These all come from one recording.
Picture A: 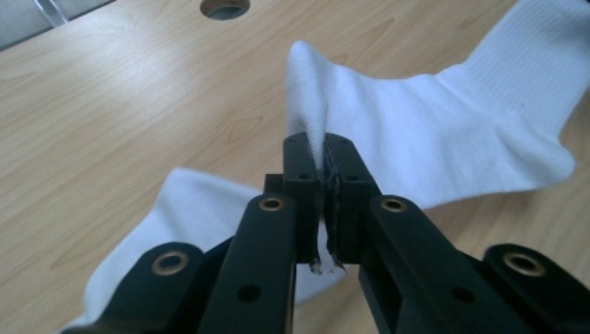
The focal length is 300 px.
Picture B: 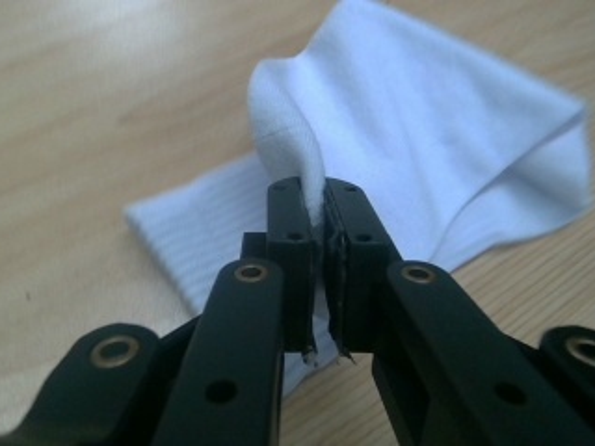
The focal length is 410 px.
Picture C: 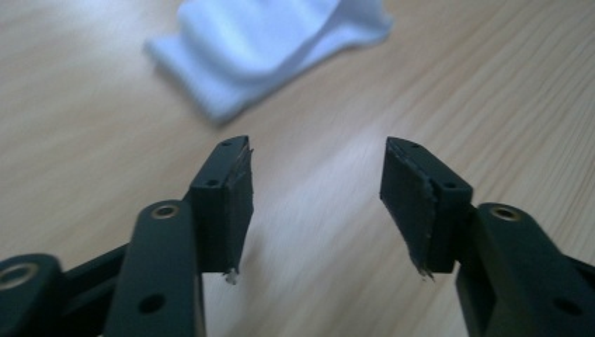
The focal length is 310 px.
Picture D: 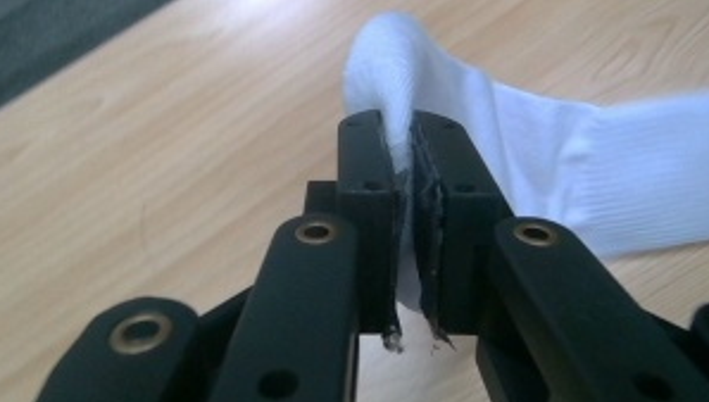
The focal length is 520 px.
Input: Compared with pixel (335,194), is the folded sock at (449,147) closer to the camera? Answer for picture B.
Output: no
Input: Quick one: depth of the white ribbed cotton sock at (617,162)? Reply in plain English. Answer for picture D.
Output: 9.4 inches from the camera.
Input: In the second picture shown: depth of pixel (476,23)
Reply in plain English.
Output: 7.2 inches, roughly.
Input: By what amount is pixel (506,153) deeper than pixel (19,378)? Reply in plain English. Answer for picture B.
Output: 1.1 inches, approximately.
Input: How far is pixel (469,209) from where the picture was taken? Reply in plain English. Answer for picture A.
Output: It's 7.5 inches away.
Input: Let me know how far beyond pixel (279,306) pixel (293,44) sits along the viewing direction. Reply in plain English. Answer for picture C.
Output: 2.2 inches.
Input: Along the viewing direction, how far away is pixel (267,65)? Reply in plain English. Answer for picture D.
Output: The camera is 12.0 inches from pixel (267,65).
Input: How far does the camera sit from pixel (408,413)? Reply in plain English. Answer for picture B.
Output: Looks like 2.8 inches.
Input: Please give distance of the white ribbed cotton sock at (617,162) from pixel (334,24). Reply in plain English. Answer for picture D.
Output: Around 6.9 inches.
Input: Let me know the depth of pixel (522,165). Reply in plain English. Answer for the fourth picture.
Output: Estimated at 9.6 inches.
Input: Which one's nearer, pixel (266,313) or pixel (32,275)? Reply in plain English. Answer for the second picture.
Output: Closer: pixel (266,313)
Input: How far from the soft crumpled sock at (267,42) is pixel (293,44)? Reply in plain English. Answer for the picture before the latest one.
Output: Roughly 0.6 inches.
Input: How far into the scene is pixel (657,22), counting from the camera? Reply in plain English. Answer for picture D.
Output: Pixel (657,22) sits about 10.7 inches away.
